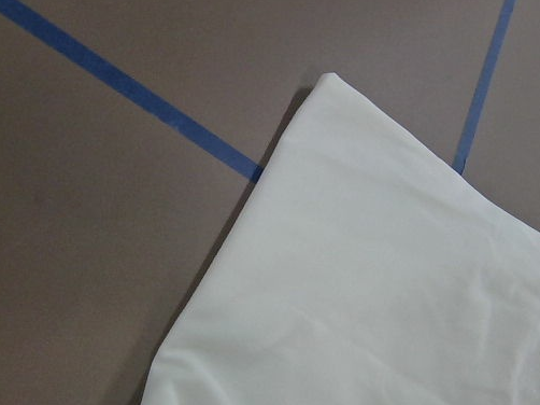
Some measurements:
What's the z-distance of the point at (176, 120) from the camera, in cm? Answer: 24.8 cm.
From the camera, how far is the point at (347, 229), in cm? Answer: 27.7 cm.
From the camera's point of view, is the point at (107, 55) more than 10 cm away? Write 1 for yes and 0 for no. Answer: 1
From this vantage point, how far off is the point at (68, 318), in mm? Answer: 209 mm.
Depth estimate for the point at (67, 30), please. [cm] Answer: 23.4 cm.
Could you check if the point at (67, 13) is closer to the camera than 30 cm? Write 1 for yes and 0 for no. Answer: 1
